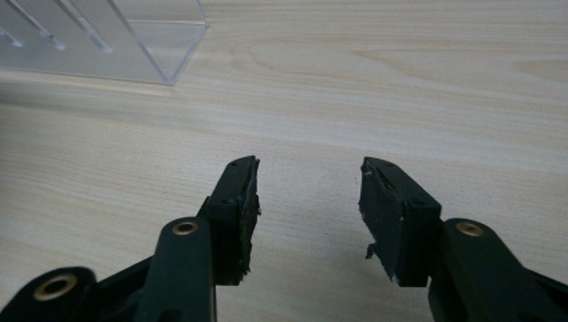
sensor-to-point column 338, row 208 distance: 14 cm.
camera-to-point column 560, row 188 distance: 13 cm.
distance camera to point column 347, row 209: 14 cm.
